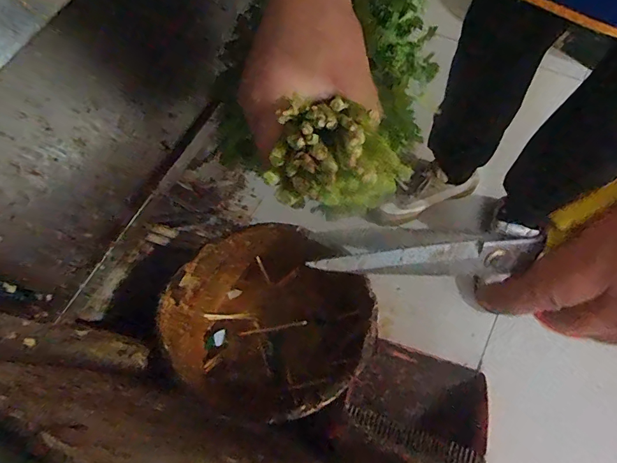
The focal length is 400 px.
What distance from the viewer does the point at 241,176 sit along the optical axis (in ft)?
3.293

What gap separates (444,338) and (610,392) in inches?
13.46

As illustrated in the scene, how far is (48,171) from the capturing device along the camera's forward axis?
331mm

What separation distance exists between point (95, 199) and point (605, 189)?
1.286ft

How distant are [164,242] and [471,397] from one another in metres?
0.639

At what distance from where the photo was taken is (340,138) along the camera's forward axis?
0.220m

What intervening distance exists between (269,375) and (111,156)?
0.483m

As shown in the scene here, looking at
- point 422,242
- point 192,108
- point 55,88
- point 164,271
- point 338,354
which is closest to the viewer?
point 422,242

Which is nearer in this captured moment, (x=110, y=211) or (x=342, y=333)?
(x=110, y=211)

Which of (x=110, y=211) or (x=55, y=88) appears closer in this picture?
(x=55, y=88)

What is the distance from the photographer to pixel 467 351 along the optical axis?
32.74 inches

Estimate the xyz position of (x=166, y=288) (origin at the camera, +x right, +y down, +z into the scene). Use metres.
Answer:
(-0.206, 0.083, 0.595)

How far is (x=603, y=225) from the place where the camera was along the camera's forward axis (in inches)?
6.84

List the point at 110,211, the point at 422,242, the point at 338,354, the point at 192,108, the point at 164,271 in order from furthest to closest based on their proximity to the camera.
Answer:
the point at 164,271 → the point at 338,354 → the point at 192,108 → the point at 110,211 → the point at 422,242

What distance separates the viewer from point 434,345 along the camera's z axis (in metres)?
0.847

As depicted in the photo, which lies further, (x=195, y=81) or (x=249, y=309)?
(x=249, y=309)

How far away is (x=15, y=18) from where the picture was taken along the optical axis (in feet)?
0.638

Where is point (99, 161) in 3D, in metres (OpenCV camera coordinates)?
(-0.188, -0.063, 0.371)

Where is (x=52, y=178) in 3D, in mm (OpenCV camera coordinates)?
(-209, -43, 338)

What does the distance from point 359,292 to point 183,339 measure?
1.005 ft

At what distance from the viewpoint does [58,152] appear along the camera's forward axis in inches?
13.06

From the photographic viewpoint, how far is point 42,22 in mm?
206

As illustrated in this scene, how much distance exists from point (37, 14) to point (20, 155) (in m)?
0.139
